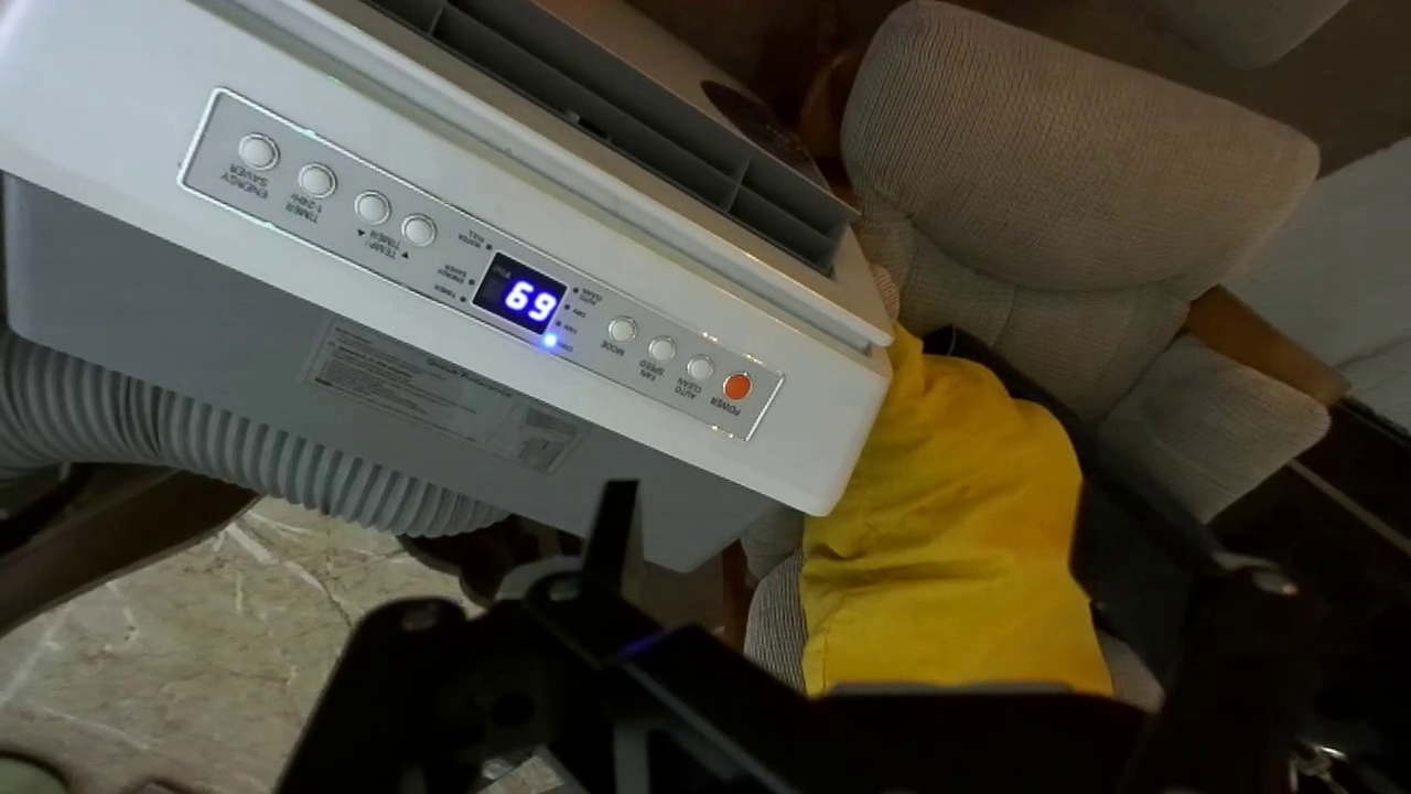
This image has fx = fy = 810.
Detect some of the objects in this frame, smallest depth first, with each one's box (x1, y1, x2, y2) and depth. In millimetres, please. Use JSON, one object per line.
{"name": "white portable air conditioner", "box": [0, 0, 891, 569], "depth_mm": 404}
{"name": "yellow cloth", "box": [801, 328, 1111, 695], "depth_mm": 632}
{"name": "beige upholstered armchair", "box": [744, 2, 1342, 664], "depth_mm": 833}

